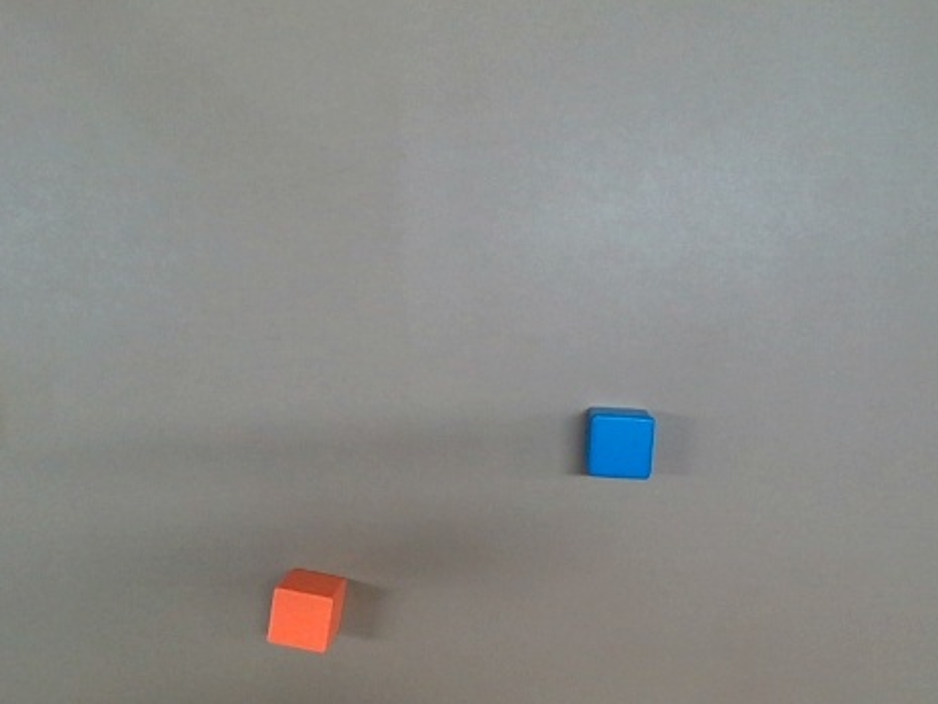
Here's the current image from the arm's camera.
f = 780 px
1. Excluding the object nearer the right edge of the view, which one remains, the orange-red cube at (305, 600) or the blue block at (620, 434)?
the orange-red cube
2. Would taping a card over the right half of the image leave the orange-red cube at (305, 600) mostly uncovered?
yes
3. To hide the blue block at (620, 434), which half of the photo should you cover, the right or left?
right
